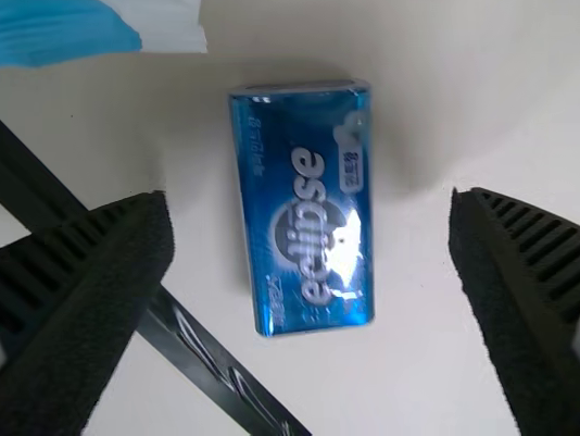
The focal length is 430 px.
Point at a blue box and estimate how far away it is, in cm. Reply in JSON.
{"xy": [302, 136], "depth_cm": 11.6}
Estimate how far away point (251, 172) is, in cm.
11.7
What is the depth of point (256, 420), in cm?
17.0
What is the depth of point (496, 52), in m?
0.140
